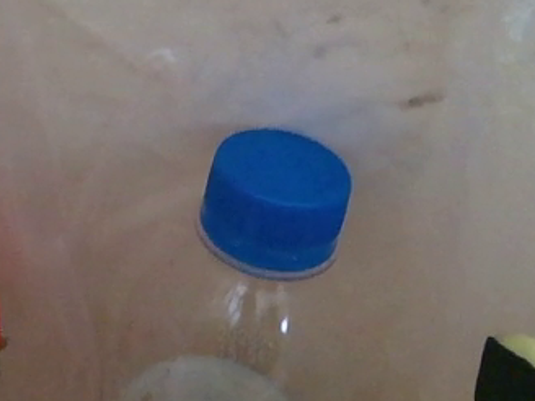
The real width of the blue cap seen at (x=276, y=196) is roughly 3 cm.
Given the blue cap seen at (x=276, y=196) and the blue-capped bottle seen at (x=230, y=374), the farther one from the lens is the blue-capped bottle.
